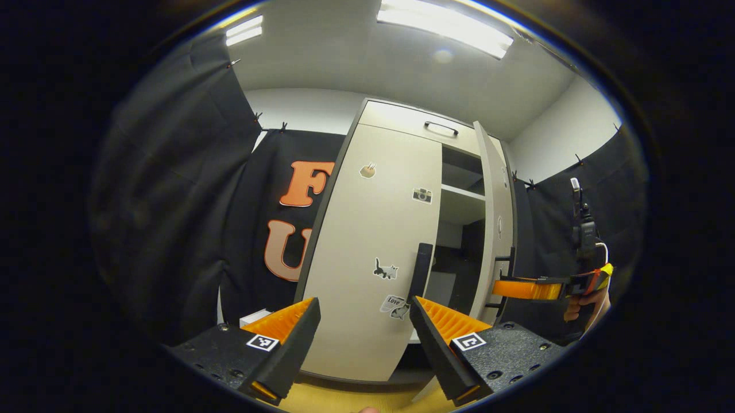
Find the distance between the point at 278,235 and the camera. Measure in cm. Number only.

79.5

Where in the image can you see a pale shelf? Answer absent if you can't see it.

459,192

Point to the shoe cabinet, then give the depth in cm. Answer absent if you can't see it.

402,117, 50.0 cm

please estimate depth for the point at 236,292
Measure in cm. Number only.

67.0

